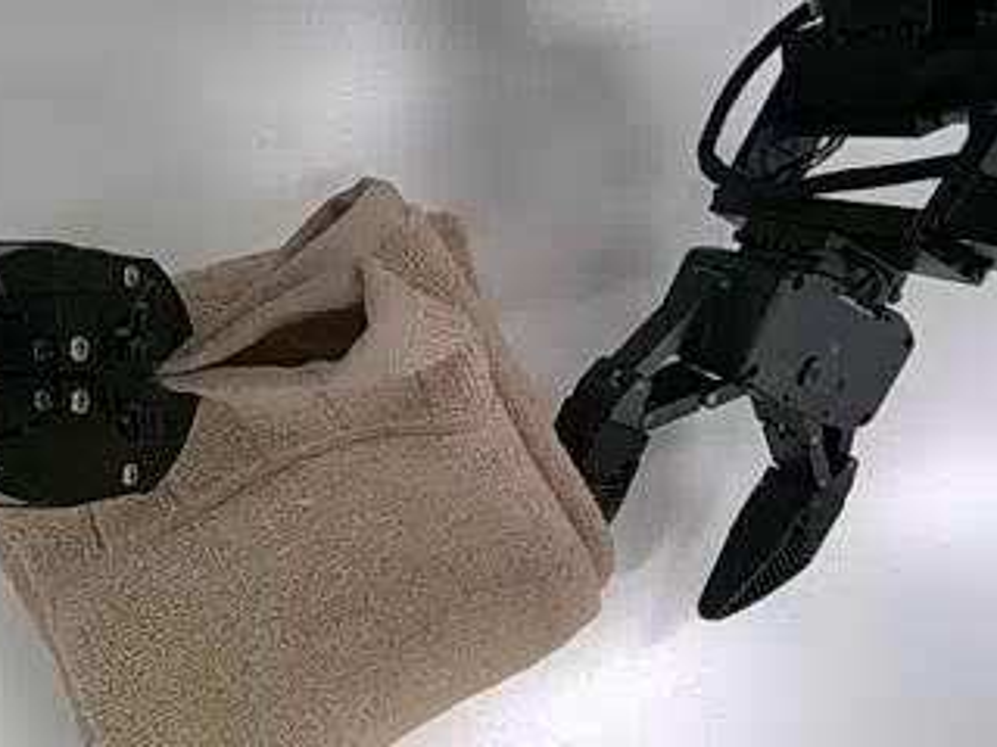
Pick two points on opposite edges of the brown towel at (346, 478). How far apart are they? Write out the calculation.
True span ~ 18.3 cm
Opposite edges: (46, 633), (527, 385)
Apparent span = sqrt((527 - 46)**2 + (633 - 385)**2) = 541 px
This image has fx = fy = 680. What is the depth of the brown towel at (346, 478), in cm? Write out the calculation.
Depth = focal length * true span / apparent span = 680 * 18.3 / 541 = 23.0 cm
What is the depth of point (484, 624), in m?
0.249
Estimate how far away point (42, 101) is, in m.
0.238
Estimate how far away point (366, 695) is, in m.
0.240
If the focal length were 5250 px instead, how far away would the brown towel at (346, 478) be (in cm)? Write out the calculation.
Depth = focal length * true span / apparent span = 5250 * 18.3 / 541 = 177.6 cm
